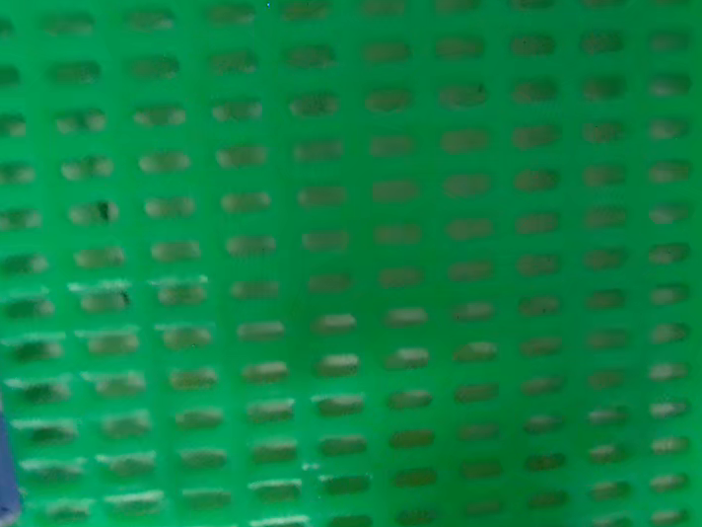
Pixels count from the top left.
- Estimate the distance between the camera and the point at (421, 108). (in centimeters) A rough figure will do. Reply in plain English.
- Roughly 10 centimeters.
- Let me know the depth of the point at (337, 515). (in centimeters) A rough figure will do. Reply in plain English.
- Roughly 11 centimeters from the viewpoint.
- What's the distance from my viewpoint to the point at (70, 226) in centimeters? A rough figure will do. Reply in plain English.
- That's 11 centimeters.
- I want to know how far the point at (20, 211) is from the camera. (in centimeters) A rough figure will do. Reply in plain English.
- Somewhere near 11 centimeters.
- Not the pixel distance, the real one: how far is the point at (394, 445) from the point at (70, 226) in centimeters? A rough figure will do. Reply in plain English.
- approx 6 centimeters
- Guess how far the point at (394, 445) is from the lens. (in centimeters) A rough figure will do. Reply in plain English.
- That's 11 centimeters.
